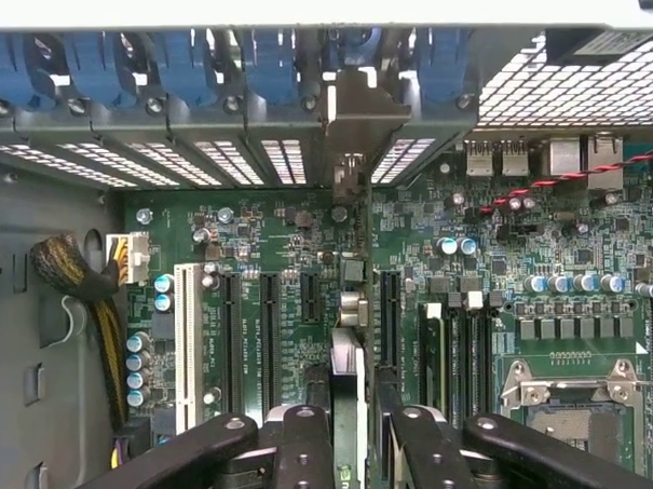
**Depth of the gpu located at 350,374 from the viewer?**
13.6 cm

**Depth of pixel 50,213 from the viewer?**
17.0 cm

**Depth of pixel 165,326 from the viewer?**
21.3 cm

**Depth of pixel 135,112 from the viewer?**
11.2 cm

**Depth of pixel 29,53 from the viewer?**
9.9 cm

**Depth of pixel 245,35 from the viewer?**
9.2 cm

**How far is pixel 135,112 away from pixel 245,35?**
4.0 cm

